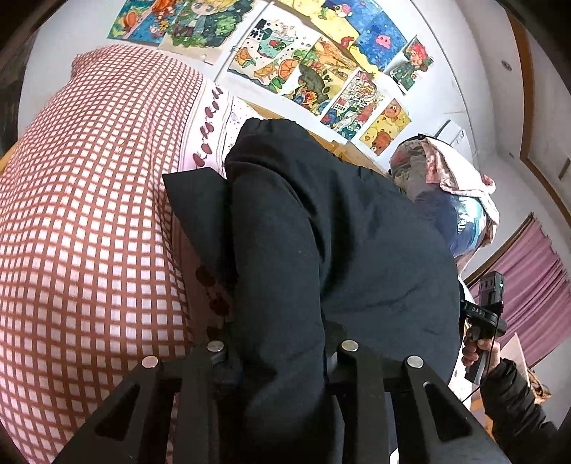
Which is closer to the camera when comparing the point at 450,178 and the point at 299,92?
the point at 450,178

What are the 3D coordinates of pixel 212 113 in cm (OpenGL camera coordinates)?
(-10.4, 20.4, -27.6)

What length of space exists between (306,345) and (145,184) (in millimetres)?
157

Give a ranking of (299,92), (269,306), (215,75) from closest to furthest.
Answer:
(269,306) < (215,75) < (299,92)

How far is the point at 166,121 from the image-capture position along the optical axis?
0.649 ft

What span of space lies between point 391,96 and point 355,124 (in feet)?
0.958

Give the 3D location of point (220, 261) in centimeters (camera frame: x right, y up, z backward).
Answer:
(-3.4, -0.8, -12.0)

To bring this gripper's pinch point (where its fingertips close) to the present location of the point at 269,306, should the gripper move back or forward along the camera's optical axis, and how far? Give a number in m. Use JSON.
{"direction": "back", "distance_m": 0.047}

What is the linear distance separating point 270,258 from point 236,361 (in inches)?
1.79

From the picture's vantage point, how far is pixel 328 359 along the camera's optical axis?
76mm

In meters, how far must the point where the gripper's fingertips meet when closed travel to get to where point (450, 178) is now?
0.764

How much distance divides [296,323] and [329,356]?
1.9 centimetres

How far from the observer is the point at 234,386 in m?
0.069

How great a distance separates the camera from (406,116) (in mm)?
1033

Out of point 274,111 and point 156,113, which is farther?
point 274,111

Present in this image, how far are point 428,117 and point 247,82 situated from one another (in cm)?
122.0

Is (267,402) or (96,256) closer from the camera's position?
(267,402)

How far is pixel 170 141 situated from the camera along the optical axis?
7.92 inches

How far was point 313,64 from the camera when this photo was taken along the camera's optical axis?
700 millimetres

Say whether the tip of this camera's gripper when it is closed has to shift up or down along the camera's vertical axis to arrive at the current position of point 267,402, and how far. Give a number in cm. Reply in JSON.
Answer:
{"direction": "down", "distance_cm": 1.8}

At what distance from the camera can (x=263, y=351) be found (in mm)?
74

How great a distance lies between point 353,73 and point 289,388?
117.4 centimetres

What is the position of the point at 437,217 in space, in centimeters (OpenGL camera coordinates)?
(52.6, 10.5, -60.4)

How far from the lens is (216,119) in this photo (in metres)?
0.284

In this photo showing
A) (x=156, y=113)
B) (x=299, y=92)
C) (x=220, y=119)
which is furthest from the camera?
(x=299, y=92)

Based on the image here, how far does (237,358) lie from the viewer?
7.8 centimetres

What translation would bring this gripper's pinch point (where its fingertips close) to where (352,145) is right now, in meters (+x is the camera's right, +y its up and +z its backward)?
(0.375, 0.581, -0.914)
